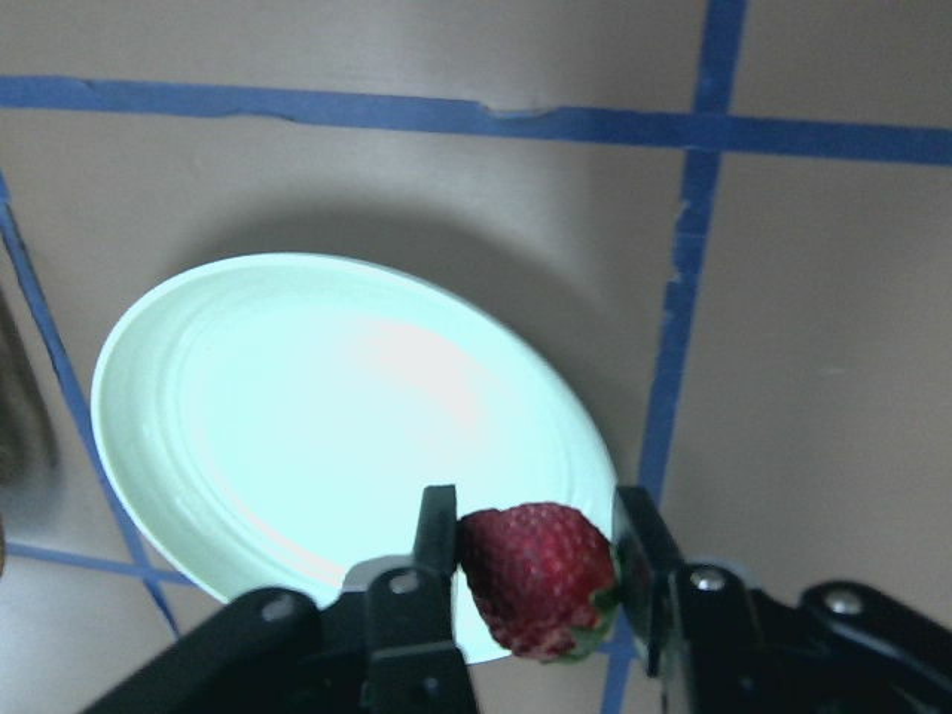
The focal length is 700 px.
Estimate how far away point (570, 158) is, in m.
0.204
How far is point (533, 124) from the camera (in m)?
0.200
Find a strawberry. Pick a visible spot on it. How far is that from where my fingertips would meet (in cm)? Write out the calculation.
Where the fingertips would meet: pixel (537, 524), depth ~ 15.9 cm
Strawberry: pixel (537, 564), depth ~ 13.1 cm
Forward = object depth - fingertip depth = 13.1 - 15.9 = -2.8 cm
Right of the fingertips ~ -0.2 cm
Down from the fingertips ~ 0.1 cm
Total distance = sqrt(forward**2 + right**2 + down**2) = sqrt((-2.8)**2 + (-0.2)**2 + 0.1**2) = 2.8 cm
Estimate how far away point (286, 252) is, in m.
0.238
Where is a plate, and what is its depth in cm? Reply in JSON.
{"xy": [286, 394], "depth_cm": 26.3}
